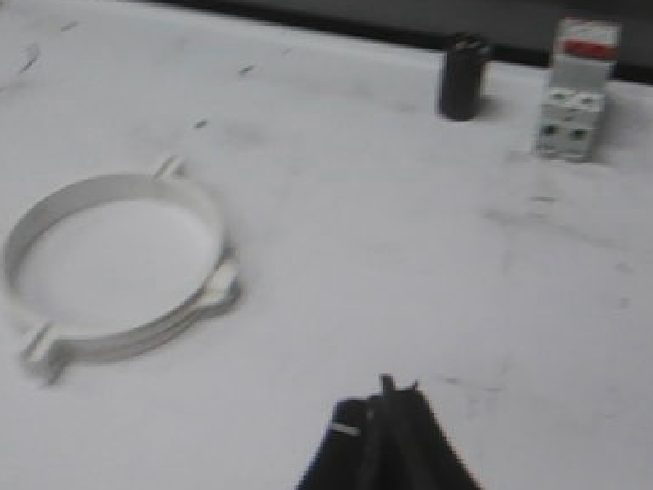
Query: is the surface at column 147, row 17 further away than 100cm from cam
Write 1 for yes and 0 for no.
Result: 0
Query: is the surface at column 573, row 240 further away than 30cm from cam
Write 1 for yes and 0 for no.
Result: 1
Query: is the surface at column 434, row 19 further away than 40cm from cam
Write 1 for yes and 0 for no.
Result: 1
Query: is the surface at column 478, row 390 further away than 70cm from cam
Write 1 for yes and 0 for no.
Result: 0
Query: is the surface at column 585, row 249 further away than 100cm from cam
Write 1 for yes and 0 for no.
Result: 0
